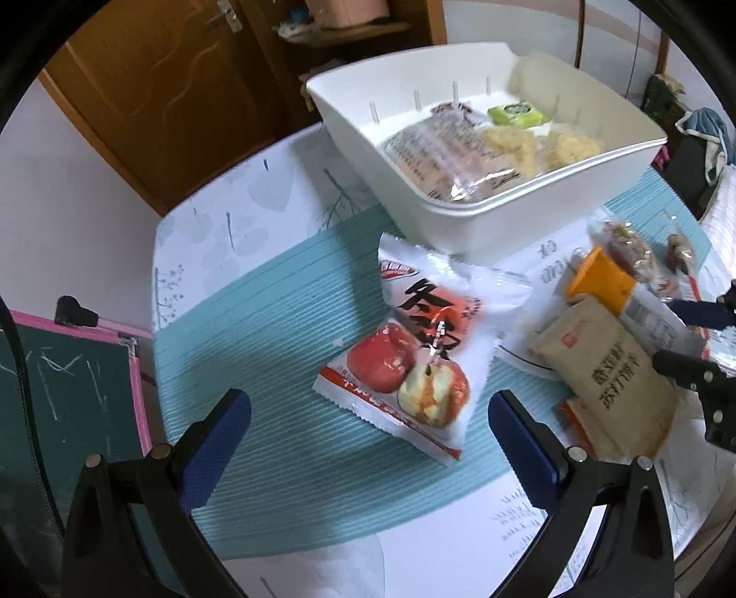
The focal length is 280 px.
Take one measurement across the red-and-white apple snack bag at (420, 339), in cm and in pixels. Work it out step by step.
Physical size ≈ 10.1 cm
Edge pixels: (382, 429), (455, 260)
Apparent size = √((455 - 382)² + (429 - 260)²) = 184 px
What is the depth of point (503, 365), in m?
0.17
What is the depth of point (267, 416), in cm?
18.6
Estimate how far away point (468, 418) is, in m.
0.14
